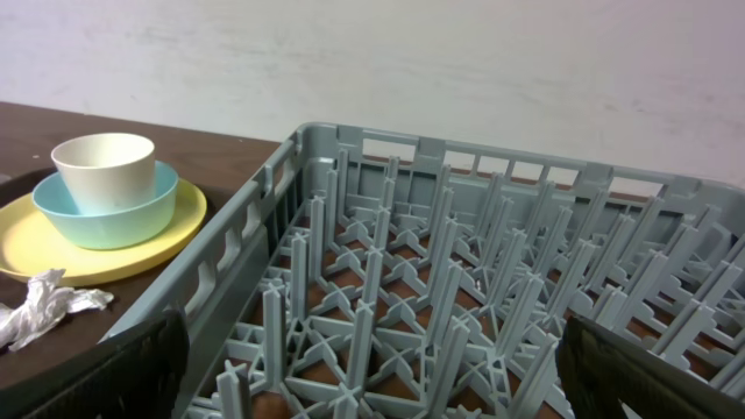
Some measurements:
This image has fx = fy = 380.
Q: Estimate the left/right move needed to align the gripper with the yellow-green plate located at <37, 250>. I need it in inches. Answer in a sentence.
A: Measured left/right from the fingertips, the yellow-green plate located at <37, 250> sits 11.8 inches to the left.
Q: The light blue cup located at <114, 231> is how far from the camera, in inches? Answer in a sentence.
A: In this image, the depth of the light blue cup located at <114, 231> is roughly 13.3 inches.
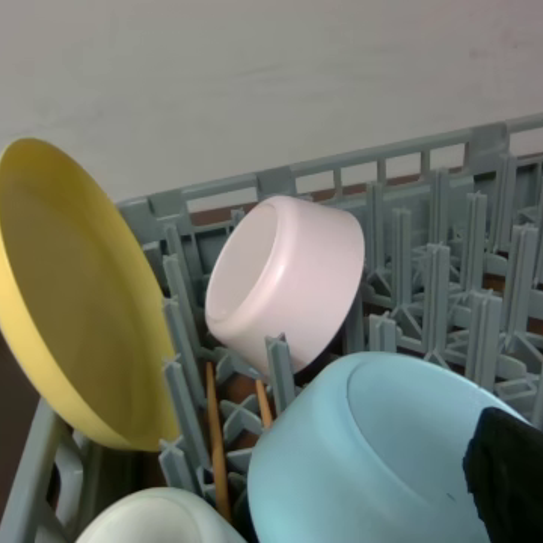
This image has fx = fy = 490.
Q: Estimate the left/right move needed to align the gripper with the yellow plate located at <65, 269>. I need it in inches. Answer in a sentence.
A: Measured left/right from the fingertips, the yellow plate located at <65, 269> sits 3.5 inches to the left.
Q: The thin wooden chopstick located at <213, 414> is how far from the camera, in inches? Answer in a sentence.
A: In this image, the depth of the thin wooden chopstick located at <213, 414> is roughly 11.7 inches.
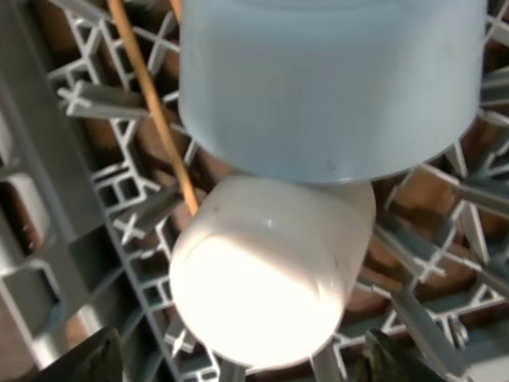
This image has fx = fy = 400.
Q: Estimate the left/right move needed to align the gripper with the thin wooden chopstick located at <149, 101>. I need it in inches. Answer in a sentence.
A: Measured left/right from the fingertips, the thin wooden chopstick located at <149, 101> sits 1.9 inches to the left.
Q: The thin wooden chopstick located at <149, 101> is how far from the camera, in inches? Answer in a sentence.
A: In this image, the depth of the thin wooden chopstick located at <149, 101> is roughly 8.4 inches.
